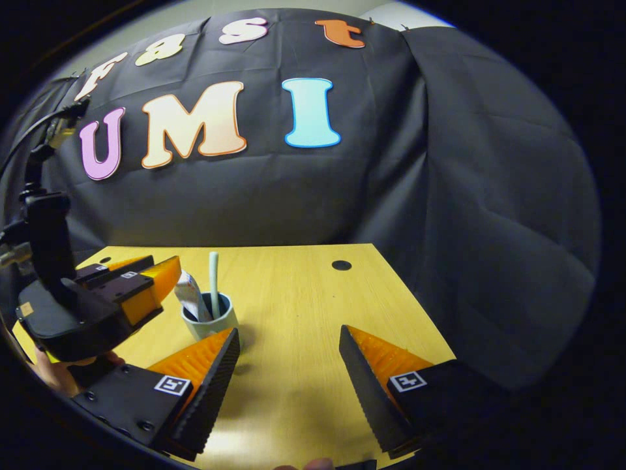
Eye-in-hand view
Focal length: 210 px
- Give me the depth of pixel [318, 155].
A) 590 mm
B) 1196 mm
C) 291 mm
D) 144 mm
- A) 590 mm
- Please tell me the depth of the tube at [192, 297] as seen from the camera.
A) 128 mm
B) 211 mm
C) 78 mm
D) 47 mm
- B) 211 mm
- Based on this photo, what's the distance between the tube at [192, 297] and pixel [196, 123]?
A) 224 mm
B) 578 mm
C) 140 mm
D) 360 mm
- B) 578 mm
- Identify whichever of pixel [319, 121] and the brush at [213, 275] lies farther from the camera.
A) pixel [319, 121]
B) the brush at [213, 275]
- A) pixel [319, 121]
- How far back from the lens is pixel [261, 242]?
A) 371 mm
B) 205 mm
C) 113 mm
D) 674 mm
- D) 674 mm
